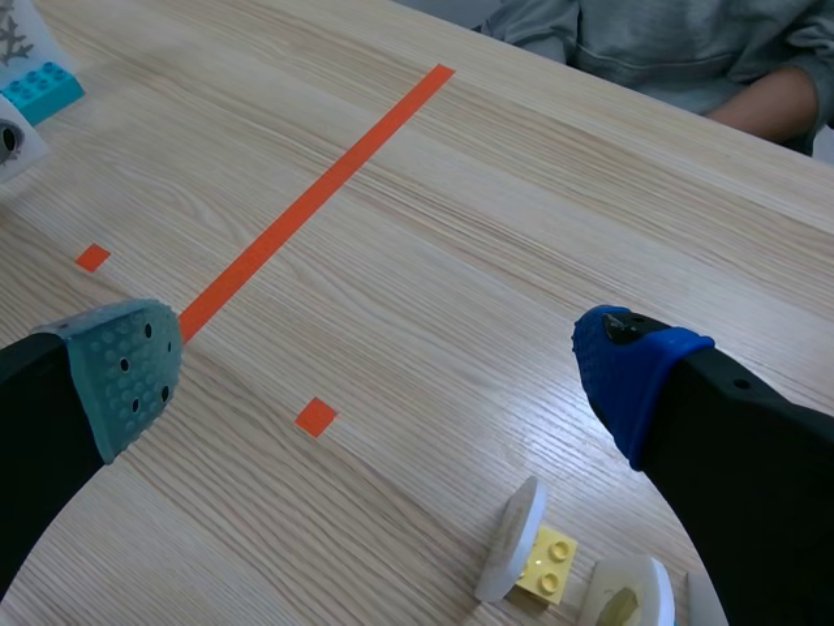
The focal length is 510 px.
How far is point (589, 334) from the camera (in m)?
0.11
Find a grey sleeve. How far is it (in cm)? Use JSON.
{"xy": [542, 26], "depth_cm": 63.9}
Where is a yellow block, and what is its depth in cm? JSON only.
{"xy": [545, 573], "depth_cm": 25.1}
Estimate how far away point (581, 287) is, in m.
0.36
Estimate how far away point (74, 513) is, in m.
0.29
